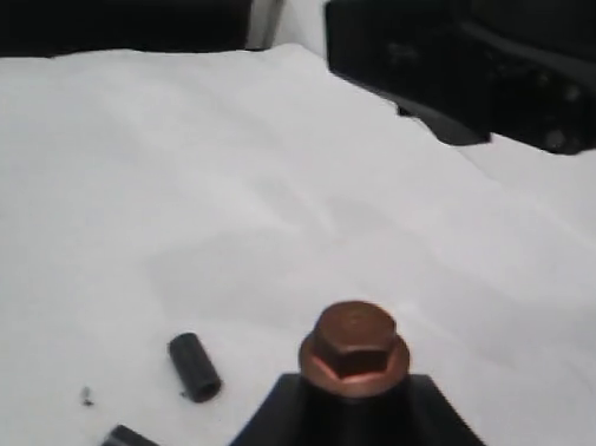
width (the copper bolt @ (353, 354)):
1.7 cm
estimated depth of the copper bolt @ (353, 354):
9.8 cm
